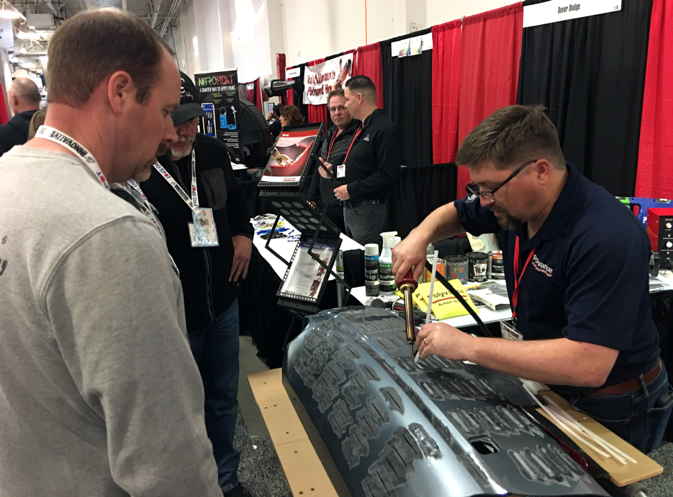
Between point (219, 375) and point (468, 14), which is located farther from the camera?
point (468, 14)

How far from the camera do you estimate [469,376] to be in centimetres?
111

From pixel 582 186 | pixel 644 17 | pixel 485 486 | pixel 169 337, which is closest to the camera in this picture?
pixel 169 337

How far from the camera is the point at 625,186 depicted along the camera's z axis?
9.98 feet

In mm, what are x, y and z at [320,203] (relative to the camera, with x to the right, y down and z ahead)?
(-119, -329, 3377)

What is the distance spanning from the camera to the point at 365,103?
345cm

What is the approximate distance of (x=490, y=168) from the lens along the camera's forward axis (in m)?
1.29

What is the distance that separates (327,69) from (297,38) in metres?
2.09

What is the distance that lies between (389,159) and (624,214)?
222cm

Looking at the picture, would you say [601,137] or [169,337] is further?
[601,137]

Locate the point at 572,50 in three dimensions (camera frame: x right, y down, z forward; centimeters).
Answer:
(164, -137, 324)

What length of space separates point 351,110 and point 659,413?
2.74 metres

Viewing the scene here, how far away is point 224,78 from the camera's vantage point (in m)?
6.62

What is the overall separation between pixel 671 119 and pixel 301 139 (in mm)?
2287

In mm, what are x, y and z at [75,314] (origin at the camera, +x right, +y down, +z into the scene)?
(-309, 78, 551)

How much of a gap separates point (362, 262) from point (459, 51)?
2.62 metres

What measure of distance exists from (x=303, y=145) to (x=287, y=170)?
11 centimetres

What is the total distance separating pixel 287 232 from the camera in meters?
3.39

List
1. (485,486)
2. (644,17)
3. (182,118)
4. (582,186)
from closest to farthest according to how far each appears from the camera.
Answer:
(485,486), (582,186), (182,118), (644,17)

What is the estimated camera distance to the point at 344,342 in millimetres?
1232

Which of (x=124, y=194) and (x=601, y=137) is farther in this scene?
(x=601, y=137)

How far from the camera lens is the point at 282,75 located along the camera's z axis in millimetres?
9031

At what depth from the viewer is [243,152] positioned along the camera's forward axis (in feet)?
20.3
